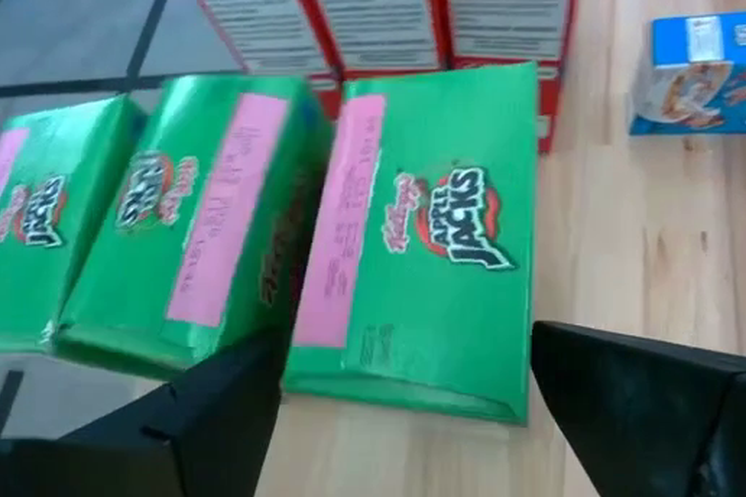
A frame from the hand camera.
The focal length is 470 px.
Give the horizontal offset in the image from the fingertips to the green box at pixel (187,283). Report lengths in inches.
left 1.9
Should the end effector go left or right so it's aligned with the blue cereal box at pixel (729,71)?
right
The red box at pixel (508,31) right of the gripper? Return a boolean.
true
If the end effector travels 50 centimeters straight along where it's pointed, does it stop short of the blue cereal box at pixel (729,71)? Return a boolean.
false
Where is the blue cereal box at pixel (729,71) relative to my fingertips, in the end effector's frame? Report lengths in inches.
right 8.8 / up 2.8 / forward 8.9
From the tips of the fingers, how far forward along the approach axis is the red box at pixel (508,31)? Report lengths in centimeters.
7.8
